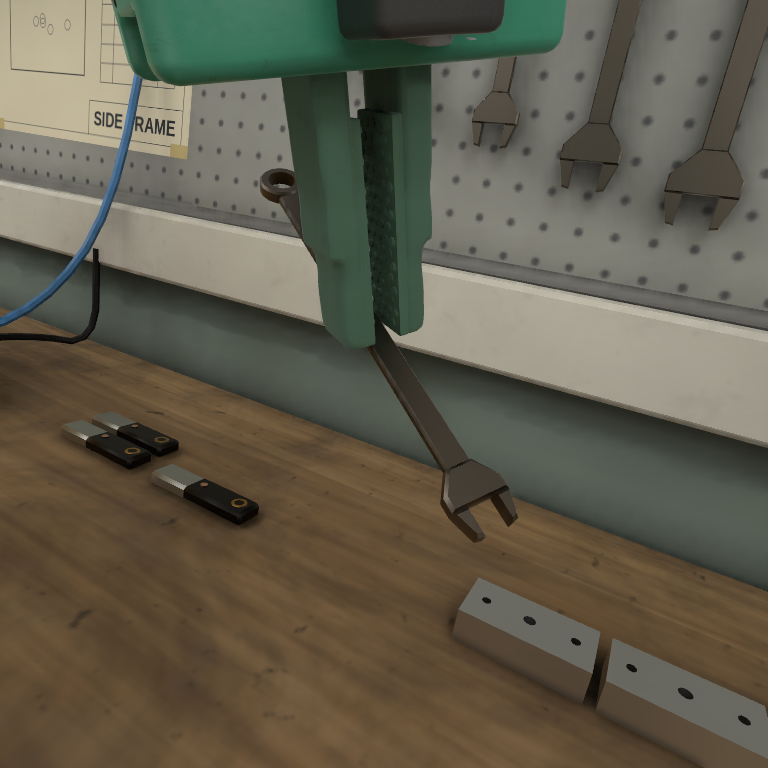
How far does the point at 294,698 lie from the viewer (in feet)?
0.896

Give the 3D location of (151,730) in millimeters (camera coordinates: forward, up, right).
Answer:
(244, -160, -107)

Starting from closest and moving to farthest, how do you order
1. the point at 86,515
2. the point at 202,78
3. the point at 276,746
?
1. the point at 202,78
2. the point at 276,746
3. the point at 86,515

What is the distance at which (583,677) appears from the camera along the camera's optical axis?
297 mm

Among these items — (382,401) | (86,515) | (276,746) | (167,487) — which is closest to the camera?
(276,746)

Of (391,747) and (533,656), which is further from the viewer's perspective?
(533,656)

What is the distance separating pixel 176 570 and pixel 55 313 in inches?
27.03

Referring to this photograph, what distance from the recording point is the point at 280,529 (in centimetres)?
41.6

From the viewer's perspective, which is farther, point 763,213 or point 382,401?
point 382,401

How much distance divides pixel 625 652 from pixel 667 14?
456 mm

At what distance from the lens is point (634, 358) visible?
41.8 cm

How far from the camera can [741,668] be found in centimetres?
35.1

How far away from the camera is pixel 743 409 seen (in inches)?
15.33

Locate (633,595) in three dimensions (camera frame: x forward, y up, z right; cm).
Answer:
(41.0, -16.3, 19.3)

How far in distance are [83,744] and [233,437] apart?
1.139ft

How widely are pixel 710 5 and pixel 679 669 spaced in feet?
1.505

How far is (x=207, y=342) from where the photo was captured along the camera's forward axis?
71.3 cm

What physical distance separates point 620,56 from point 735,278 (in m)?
0.192

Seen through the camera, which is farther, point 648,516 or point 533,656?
point 648,516

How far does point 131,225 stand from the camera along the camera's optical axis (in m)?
0.656

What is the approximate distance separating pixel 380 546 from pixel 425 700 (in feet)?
0.460

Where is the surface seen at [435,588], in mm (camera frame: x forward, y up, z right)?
(378, -146, 37)

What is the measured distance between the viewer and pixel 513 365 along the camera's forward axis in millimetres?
463
